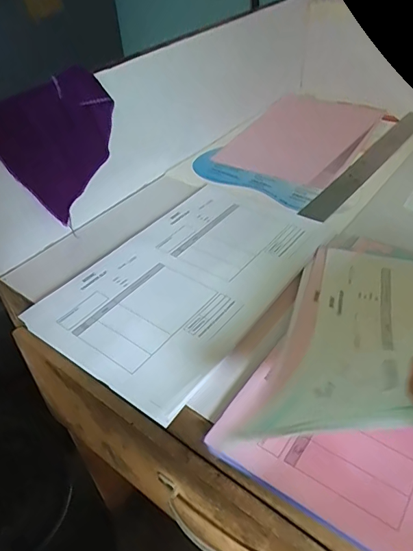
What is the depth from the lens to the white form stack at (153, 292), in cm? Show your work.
Edges: (282, 207), (120, 396)
True size across the view ≈ 30.9 cm
Apparent size = √((282 − 120)² + (396 − 207)²) = 249 px
Focal length ≈ 440 px
Depth = focal length × true size / apparent size = 440 × 30.9 / 249 = 54.6 cm
